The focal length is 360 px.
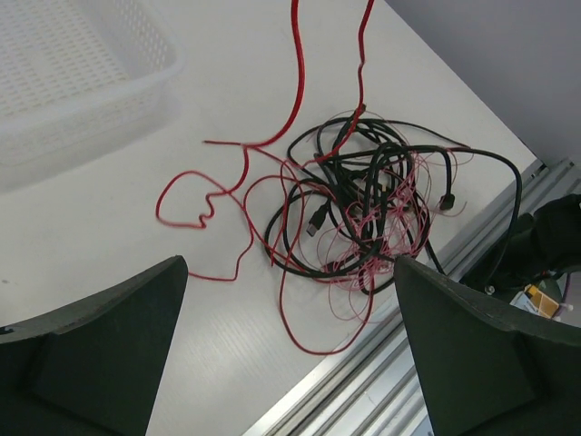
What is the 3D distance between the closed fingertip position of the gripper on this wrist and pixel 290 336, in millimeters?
292

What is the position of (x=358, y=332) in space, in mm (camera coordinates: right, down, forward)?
(82, 136, 443)

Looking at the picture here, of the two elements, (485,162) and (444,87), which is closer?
(485,162)

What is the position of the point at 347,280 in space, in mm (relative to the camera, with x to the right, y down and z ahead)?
(71, 73, 463)

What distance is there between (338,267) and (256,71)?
13.40 inches

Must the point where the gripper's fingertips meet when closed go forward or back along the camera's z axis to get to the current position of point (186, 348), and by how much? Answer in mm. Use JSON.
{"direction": "forward", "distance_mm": 234}

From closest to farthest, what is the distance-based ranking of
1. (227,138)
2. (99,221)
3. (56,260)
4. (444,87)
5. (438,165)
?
(56,260) < (99,221) < (227,138) < (438,165) < (444,87)

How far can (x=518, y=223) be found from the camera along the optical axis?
1.902 ft

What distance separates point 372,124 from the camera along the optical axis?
1.881 feet

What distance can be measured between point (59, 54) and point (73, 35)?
0.130 feet

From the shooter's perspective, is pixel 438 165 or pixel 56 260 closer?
pixel 56 260

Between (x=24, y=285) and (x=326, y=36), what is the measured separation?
1.982 feet

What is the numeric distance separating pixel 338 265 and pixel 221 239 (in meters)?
0.154

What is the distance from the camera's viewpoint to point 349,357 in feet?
1.413

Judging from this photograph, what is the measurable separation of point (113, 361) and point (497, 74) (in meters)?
0.852

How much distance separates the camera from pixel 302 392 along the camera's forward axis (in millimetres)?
398

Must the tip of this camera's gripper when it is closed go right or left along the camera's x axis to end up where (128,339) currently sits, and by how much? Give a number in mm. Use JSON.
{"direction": "left", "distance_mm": 44}

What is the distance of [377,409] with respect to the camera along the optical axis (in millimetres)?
411

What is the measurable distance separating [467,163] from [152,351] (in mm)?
631

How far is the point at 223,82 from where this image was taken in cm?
54.4

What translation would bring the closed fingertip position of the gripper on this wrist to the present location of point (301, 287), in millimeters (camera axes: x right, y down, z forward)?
(13, 62, 296)

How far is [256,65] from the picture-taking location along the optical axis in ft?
1.887

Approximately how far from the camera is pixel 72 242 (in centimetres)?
39.3

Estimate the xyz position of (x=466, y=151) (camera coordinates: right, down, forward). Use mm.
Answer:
(292, -122, 595)

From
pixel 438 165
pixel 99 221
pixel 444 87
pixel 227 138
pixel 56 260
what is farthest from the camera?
pixel 444 87

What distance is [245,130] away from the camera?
1.702 feet

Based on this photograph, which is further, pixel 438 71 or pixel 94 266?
pixel 438 71
